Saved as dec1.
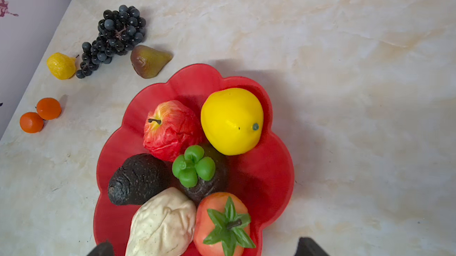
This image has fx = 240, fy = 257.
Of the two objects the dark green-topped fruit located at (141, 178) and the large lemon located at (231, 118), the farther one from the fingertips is the dark green-topped fruit.
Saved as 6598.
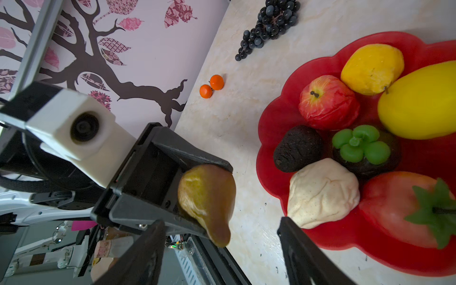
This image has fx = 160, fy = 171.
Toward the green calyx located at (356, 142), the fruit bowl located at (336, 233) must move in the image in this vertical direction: up.
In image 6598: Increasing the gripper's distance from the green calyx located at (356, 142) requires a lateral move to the left.
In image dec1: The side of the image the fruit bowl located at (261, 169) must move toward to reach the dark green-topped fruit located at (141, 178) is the left.
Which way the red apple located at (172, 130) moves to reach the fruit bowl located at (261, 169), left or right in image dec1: right.
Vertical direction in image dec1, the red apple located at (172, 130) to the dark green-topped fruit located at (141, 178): down.
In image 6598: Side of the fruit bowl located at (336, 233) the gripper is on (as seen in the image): left
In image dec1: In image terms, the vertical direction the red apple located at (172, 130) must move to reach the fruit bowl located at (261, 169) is down.
